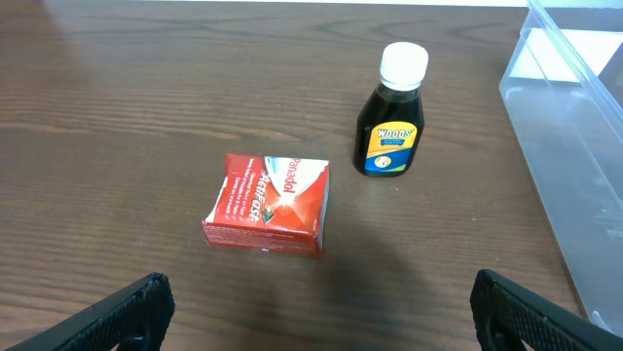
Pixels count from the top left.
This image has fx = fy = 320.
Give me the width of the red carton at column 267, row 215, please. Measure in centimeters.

It measures about 7.8 cm.

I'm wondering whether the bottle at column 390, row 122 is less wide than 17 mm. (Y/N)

N

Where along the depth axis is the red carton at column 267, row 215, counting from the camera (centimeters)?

Its depth is about 21.9 cm.

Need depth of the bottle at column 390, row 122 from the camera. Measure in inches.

Roughly 9.2 in.

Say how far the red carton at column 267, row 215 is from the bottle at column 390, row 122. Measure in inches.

Roughly 4.4 in.

